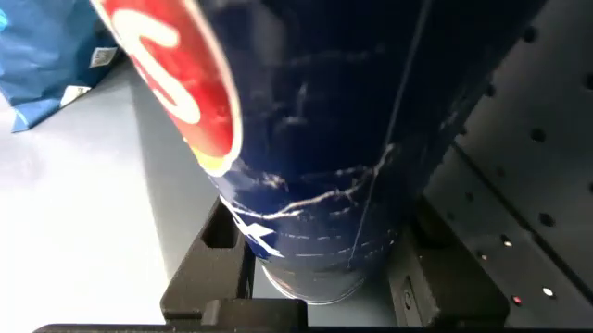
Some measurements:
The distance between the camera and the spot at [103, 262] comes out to 20 centimetres.
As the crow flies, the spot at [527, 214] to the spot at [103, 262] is 24 centimetres.
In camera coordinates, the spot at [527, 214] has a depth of 13 centimetres.
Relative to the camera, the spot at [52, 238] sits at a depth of 21 centimetres.
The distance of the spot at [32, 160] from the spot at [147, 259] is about 14 centimetres.
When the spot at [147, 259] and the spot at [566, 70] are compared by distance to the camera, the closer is the spot at [566, 70].
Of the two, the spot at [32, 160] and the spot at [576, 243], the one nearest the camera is the spot at [576, 243].
